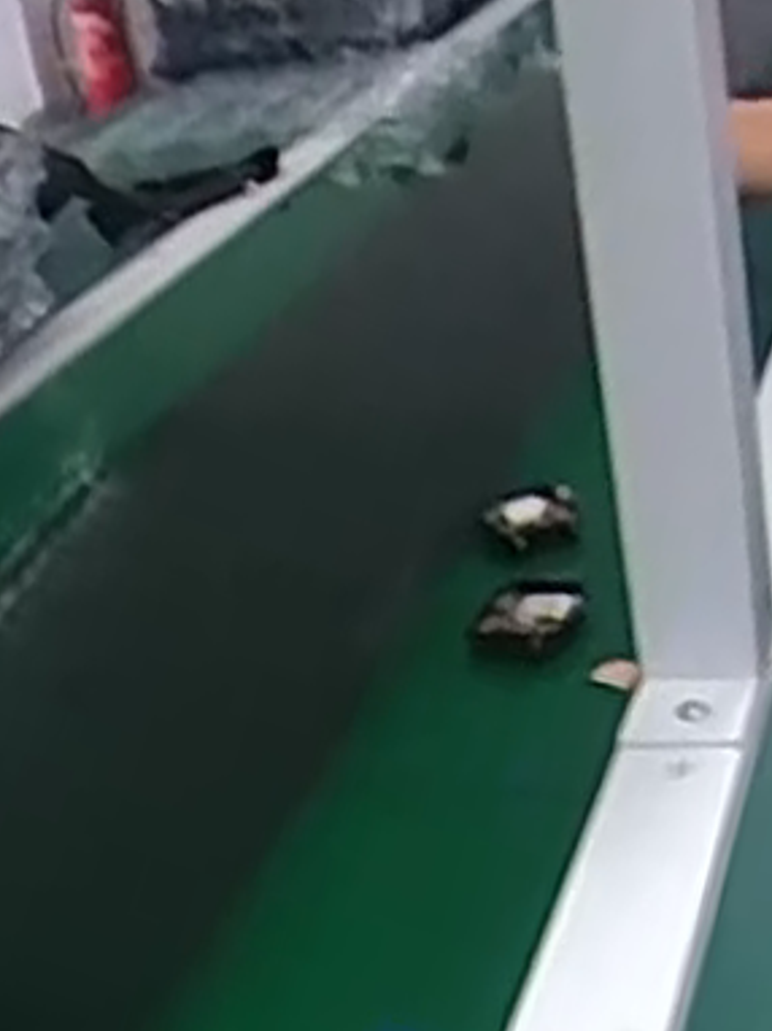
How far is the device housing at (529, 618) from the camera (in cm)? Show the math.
Edges: (476, 615), (584, 621)
True size ~ 3.9 cm
Size in the image = sqrt((584 - 476)**2 + (621 - 615)**2) = 108 px
Focal length ~ 1990 px
Depth = focal length * true size / size in the image = 1990 * 3.9 / 108 = 71.9 cm
